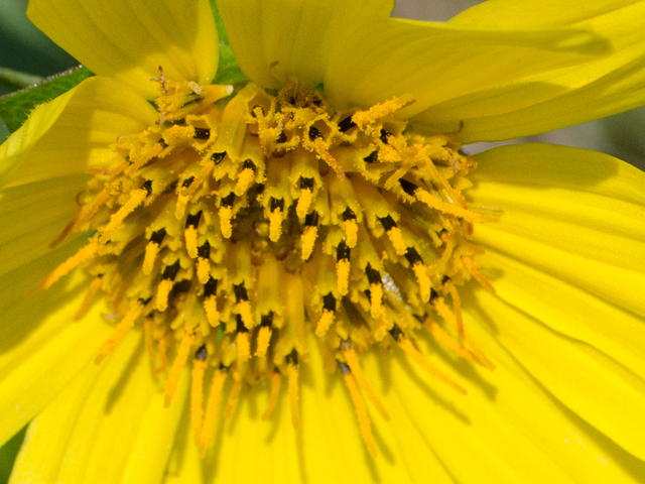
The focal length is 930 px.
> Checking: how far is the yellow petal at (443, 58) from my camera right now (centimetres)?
~3.8 cm
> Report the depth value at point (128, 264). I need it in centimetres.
~4.6 cm
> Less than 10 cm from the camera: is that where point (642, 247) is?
Yes
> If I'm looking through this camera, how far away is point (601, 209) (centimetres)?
~4.5 cm
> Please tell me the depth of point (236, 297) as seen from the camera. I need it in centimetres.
~4.5 cm
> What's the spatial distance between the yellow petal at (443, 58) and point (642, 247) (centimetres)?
~1.4 cm
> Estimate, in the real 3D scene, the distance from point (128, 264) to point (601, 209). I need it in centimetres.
~2.3 cm
